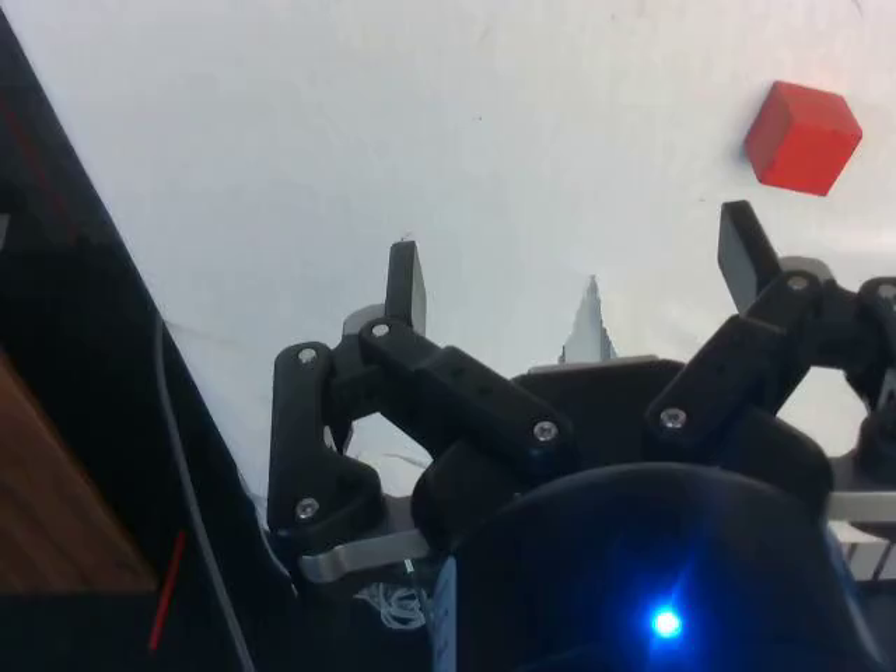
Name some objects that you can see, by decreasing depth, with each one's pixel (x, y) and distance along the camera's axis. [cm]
1. red stick: [31, 156], 123.6 cm
2. red stick: [163, 606], 117.1 cm
3. brown wooden board: [58, 535], 107.6 cm
4. red cube: [801, 139], 53.8 cm

